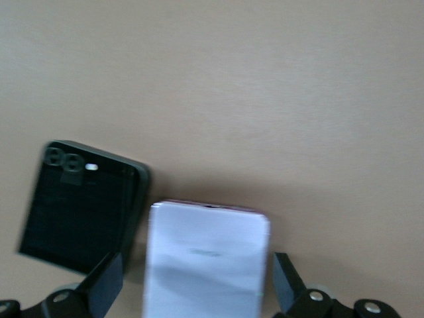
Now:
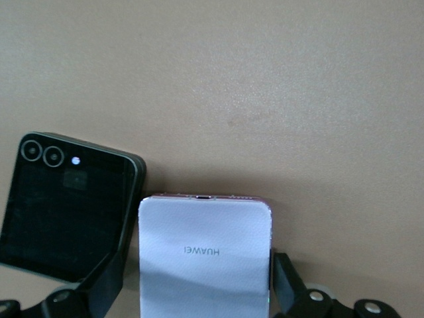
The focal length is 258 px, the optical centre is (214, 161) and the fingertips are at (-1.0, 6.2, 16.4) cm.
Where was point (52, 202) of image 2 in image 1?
[69, 202]
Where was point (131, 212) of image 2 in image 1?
[137, 213]
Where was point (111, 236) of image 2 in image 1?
[118, 234]
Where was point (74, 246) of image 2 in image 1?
[86, 241]
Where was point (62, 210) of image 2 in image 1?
[77, 209]
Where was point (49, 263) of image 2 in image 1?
[65, 255]
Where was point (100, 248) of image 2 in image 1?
[109, 244]
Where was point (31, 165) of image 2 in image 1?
[53, 170]
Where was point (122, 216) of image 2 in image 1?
[128, 217]
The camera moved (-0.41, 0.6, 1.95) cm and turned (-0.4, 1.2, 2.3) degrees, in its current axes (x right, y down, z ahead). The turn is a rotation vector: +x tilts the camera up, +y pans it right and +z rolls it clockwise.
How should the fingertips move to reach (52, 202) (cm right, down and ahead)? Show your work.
Same point in image 1: (69, 202)
Lens distortion: small
With the camera's turn undone = (69, 202) rotated by (0.4, -1.2, -2.3) degrees = (64, 207)
Shift in x = 64 − 52 = 12 px
Pixels from centre = 64 − 214 = -150 px
Depth = (focal length × move right − pixels from centre × move ahead) ÷ shift = (258 × (-0.41) − (-150) × 1.95) ÷ 12 = (-105.78 − (-292.5)) ÷ 12 = 186.72 ÷ 12 = 15.6 cm
Right of the camera ≈ -10.0 cm
Down from the camera ≈ 2.5 cm
From the fingertips = (right, down, depth) − fingertips = (-10.0, 2.5, 15.6) − (-1.0, 6.2, 16.4) = (-9.0, -3.7, -0.8) cm
Between the fingers? no
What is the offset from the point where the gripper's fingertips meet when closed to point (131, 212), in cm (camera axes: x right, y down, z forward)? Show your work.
Same point in image 1: (137, 213)
Lens distortion: small
With the camera's turn undone = (137, 213) rotated by (0.4, -1.2, -2.3) degrees = (133, 215)
Shift in y = 215 − 212 = 3 px, too small to triangulate
Depth by eye ≈ 14.9 cm
Right of the camera = (x − centre x) × depth ÷ focal length = (131 − 214) × 14.9 ÷ 258 = -4.8 cm
Down from the camera = (y − centre y) × depth ÷ focal length = (212 − 161) × 14.9 ÷ 258 = 2.9 cm
From the fingertips = (right, down, depth) − fingertips = (-4.8, 2.9, 14.9) − (-1.0, 6.2, 16.4) = (-3.8, -3.3, -1.5) cm
Between the fingers? no
